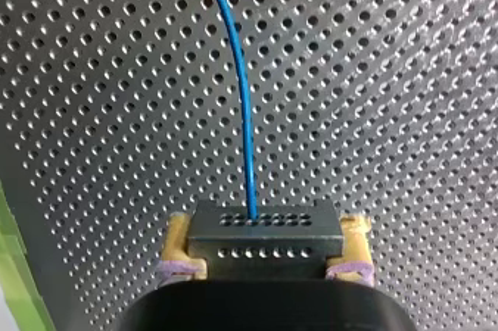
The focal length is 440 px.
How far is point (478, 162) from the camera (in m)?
0.41
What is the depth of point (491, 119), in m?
0.39
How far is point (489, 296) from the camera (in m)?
0.51
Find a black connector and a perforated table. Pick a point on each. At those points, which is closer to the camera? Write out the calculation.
Black connector: pixel (264, 228), depth: about 11.6 cm
Perforated table: pixel (425, 125), depth: about 39.6 cm
Comparison: 11.6 < 39.6
Answer: black connector
